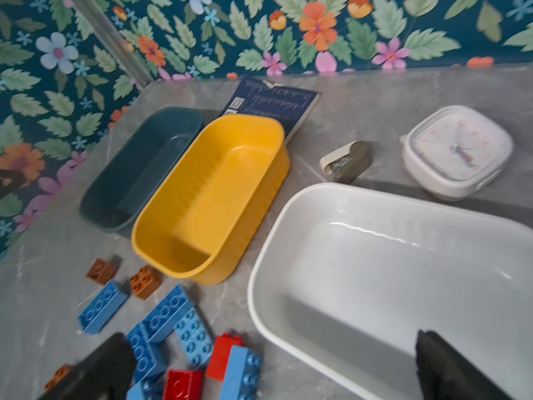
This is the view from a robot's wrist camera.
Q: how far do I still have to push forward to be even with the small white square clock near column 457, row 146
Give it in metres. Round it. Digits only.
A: 0.25
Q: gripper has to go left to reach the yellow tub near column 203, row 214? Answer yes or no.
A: yes
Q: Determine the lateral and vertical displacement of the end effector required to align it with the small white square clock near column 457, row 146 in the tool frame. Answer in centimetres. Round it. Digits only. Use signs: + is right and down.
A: [21, 2]
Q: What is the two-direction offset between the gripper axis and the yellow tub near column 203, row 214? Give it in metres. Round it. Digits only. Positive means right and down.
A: [-0.10, 0.16]
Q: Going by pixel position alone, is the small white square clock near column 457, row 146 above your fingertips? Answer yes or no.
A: yes
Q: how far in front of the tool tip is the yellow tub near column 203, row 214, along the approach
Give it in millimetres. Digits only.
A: 331
